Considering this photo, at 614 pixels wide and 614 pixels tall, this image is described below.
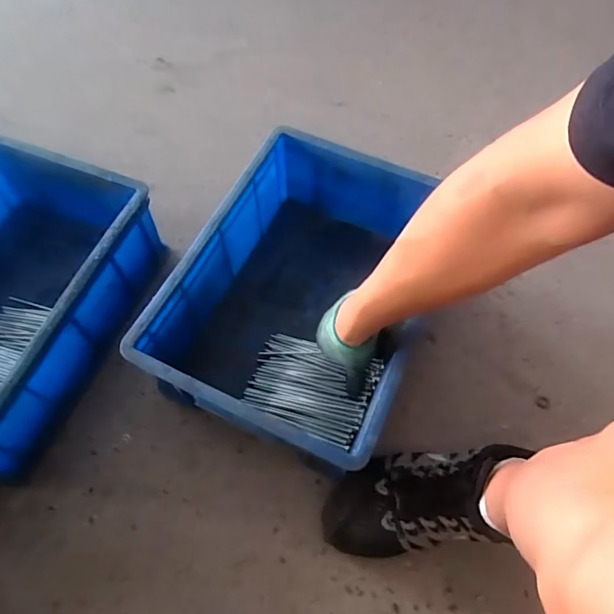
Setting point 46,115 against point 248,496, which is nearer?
point 248,496

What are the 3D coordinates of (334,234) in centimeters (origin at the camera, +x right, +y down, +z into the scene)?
(4.6, -12.2, 78.6)

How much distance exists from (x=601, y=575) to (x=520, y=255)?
228 millimetres

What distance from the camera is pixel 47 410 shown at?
596 millimetres

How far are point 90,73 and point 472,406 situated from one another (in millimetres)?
1015

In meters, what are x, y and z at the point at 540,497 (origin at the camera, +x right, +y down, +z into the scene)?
(0.126, 0.103, 0.252)

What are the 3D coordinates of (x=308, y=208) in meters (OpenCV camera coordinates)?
(0.003, -0.166, 0.787)

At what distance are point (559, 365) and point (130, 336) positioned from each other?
1.973ft

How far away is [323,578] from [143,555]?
0.216m

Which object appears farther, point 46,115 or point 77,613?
point 46,115

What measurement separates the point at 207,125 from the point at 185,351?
0.526 meters

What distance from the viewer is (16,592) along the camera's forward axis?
543mm

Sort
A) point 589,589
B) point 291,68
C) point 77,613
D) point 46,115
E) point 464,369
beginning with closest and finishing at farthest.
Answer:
point 589,589
point 77,613
point 464,369
point 46,115
point 291,68

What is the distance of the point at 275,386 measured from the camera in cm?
64.5

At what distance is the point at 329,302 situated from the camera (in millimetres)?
714

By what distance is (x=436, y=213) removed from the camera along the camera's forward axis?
360 mm

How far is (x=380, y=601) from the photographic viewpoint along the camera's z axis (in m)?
0.542

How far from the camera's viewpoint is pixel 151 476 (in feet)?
1.898

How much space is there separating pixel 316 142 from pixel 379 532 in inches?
20.55

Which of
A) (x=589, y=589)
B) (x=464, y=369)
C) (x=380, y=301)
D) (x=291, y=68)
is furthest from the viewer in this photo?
(x=291, y=68)

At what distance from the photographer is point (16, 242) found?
75.9cm

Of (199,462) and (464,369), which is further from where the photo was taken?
(464,369)

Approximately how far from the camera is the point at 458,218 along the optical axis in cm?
34.1
